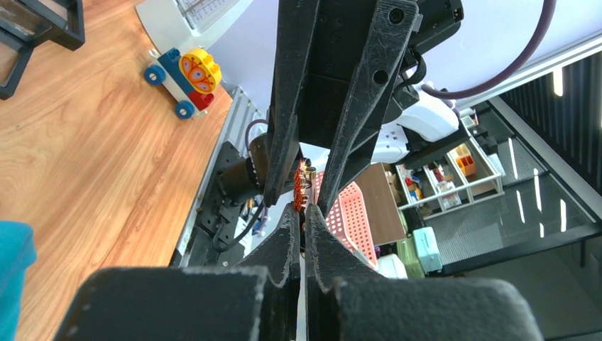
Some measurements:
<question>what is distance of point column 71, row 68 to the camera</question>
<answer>0.34 m</answer>
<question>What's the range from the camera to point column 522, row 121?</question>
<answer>4.59 m</answer>
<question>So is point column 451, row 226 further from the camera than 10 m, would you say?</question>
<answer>no</answer>
